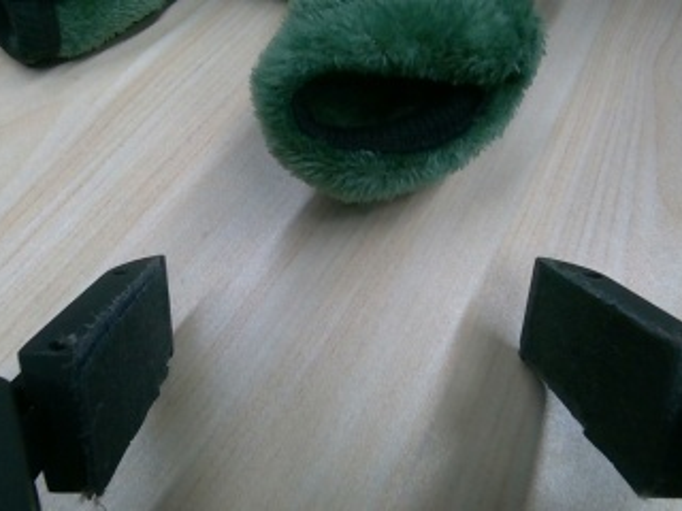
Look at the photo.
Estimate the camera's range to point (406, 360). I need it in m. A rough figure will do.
Estimated at 0.10 meters.
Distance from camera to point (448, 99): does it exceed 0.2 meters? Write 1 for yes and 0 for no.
0
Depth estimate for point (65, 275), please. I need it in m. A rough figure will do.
I'd say 0.11 meters.
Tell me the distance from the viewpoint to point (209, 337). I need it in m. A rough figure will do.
Close to 0.10 meters.
